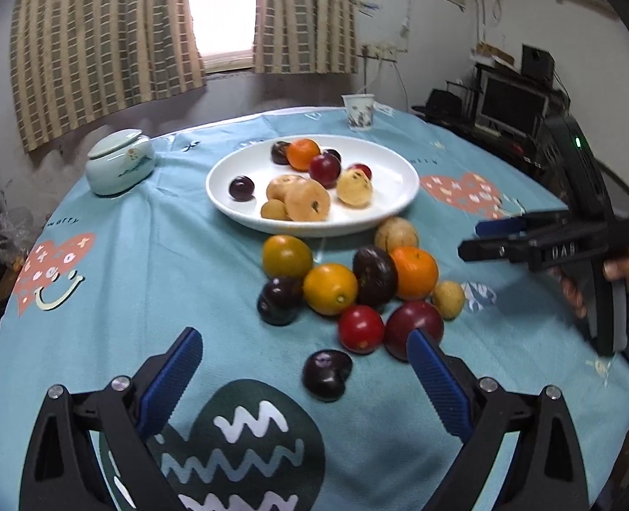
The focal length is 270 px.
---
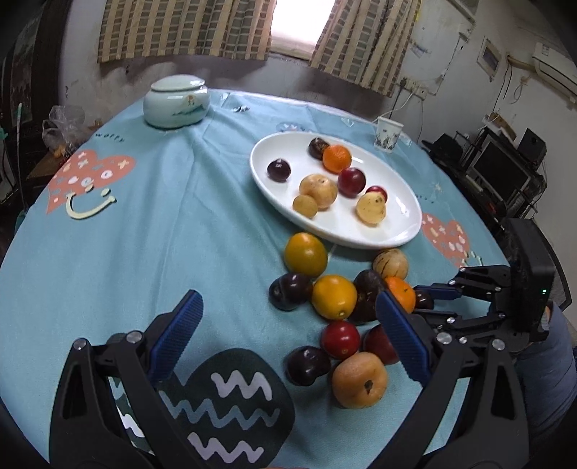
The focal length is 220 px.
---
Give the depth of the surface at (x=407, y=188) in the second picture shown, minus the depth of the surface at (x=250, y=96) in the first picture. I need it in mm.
-646

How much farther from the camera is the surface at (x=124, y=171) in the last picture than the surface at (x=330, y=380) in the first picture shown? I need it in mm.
94

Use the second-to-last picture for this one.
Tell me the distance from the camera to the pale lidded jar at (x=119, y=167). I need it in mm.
313

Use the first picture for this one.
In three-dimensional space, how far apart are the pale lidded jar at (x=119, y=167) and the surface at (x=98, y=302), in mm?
250

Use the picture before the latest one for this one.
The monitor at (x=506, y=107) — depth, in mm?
1051

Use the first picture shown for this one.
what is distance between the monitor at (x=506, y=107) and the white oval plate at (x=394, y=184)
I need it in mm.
1479

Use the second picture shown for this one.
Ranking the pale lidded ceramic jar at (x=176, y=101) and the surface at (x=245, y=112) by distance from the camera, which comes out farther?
surface at (x=245, y=112)

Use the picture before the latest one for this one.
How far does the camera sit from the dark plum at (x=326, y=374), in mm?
135

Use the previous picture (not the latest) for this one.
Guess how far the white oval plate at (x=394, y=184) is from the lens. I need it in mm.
316

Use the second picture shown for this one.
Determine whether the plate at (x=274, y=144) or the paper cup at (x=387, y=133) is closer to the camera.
plate

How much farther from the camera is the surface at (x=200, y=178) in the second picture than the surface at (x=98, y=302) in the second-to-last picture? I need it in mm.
80

